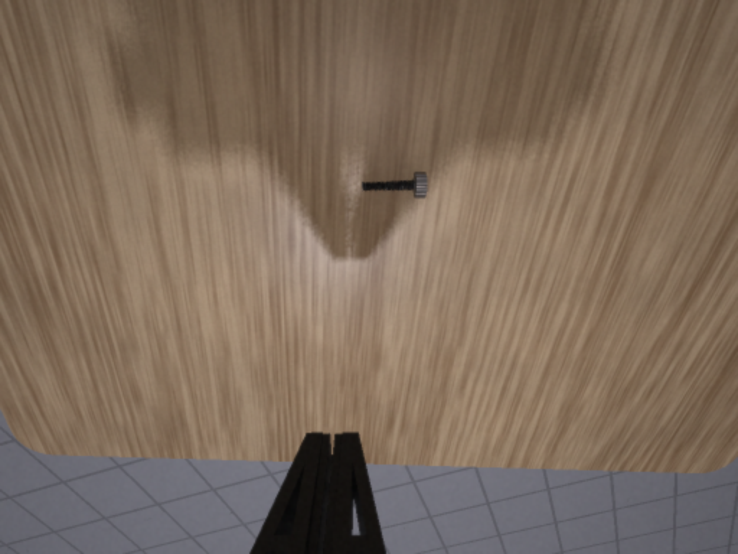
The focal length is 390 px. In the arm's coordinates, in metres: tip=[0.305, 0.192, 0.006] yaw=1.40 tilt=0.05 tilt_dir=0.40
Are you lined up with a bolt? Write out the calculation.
Bolt: at (401, 185)
Spot straight below the gripper: (342, 301)
Error right in the image ≈ 0.023 m
Error up in the image ≈ 0.053 m
Image right, in the arm's axes = (cos(yaw), sin(yaw)) = (cos(1.40), sin(1.40)) = (0.170, 0.985)
Image up, in the arm's axes = (-sin(yaw), cos(yaw)) = (-0.985, 0.170)
Move = error right × image right + error up × image up = 0.023 × (0.170, 0.985) + 0.053 × (-0.985, 0.170) = (-0.048, 0.032) m
New position = tip + move = (0.305, 0.192) + (-0.048, 0.032) = (0.257, 0.224) m
Length of the move = √((-0.048)² + 0.032²) = 0.058 m
Lined up (within 0.02 m)? 0.058 ≥ 0.02, so no
